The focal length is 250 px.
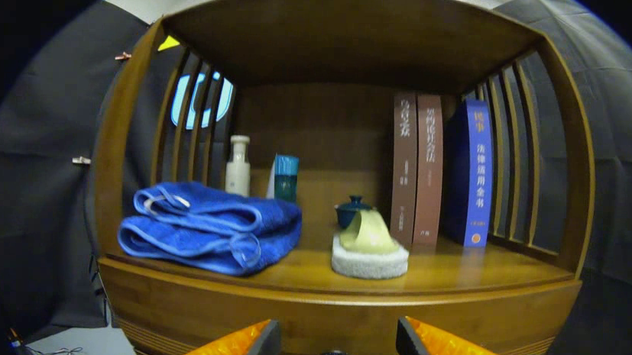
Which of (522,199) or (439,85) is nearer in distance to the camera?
(522,199)

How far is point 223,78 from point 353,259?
1.598 ft

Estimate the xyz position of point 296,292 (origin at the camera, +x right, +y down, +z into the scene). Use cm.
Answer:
(-1.6, 9.6, 16.6)

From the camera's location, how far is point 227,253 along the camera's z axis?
0.623 feet

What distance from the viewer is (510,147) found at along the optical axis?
30.6cm

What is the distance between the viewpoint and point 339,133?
52.7 centimetres

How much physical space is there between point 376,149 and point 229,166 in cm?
29.3

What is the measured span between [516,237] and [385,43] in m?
0.41

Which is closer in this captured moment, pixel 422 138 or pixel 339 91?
pixel 422 138

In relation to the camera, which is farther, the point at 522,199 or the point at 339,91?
the point at 339,91

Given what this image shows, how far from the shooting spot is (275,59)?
43.0cm

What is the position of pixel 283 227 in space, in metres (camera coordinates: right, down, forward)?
(-0.041, 0.069, 0.298)

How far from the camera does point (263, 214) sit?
0.23 m

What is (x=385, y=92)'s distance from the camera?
1.721ft

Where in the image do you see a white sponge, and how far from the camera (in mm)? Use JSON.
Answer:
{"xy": [370, 258], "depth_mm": 194}

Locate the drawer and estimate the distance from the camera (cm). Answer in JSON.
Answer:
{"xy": [334, 334], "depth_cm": 14.4}

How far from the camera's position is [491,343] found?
0.13m

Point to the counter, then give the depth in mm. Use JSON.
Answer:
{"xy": [456, 269], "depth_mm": 204}

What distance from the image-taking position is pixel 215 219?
221mm

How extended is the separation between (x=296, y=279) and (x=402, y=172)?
0.24m
